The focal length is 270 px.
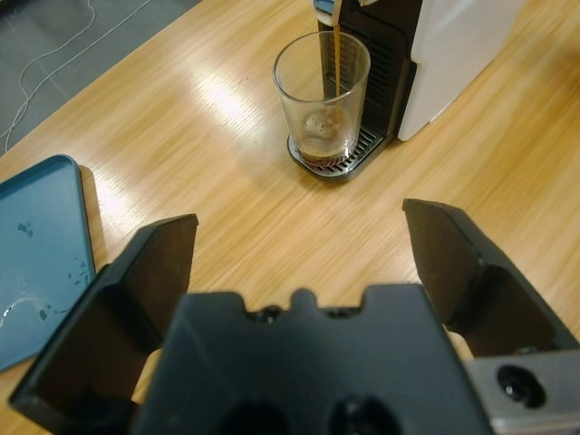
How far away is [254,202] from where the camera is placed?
0.289 meters

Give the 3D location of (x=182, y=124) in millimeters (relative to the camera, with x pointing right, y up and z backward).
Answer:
(-144, 140, -342)

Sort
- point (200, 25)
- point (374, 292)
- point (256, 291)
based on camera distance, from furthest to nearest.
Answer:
point (200, 25), point (256, 291), point (374, 292)

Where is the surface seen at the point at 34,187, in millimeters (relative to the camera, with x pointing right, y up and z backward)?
(-336, 61, -340)

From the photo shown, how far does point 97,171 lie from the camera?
335 millimetres

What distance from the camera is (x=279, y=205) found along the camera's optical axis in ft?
0.931

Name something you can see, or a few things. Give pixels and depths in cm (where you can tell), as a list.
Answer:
- thin brown stream (336, 54): 21.8 cm
- glass (322, 91)
- coffee (320, 151): 24.4 cm

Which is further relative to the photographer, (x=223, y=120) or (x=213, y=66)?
(x=213, y=66)

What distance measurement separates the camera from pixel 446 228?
0.089 m

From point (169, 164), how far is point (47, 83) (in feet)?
7.589

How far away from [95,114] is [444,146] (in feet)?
1.473

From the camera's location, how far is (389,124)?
248mm

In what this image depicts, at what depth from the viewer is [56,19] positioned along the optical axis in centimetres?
205.3

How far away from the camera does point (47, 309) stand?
0.914ft

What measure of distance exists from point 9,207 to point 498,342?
50.2cm

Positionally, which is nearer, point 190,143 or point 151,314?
point 151,314

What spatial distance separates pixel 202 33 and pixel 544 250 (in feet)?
1.649

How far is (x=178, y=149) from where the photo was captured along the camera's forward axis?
0.329m
